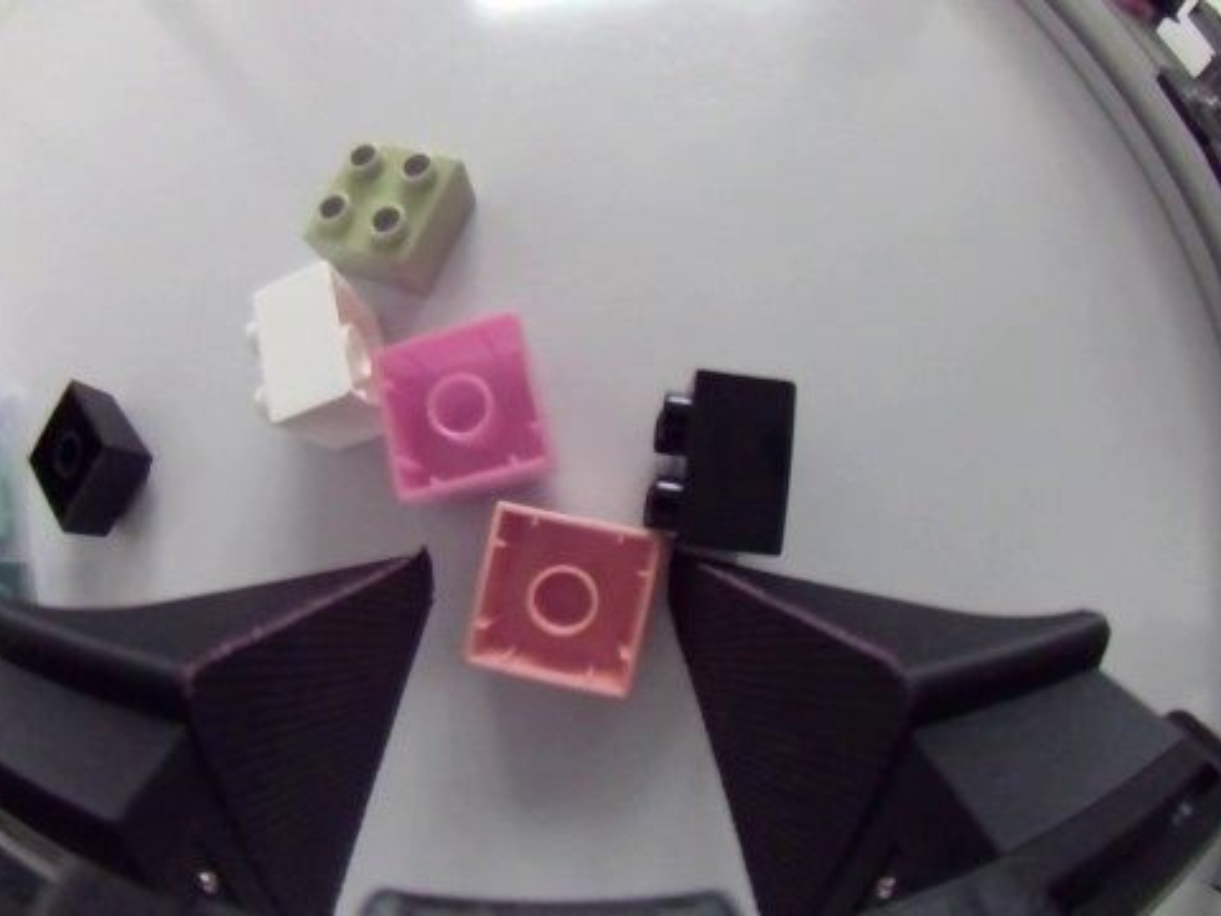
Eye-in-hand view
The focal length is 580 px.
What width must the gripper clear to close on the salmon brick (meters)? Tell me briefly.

Roughly 0.032 m.

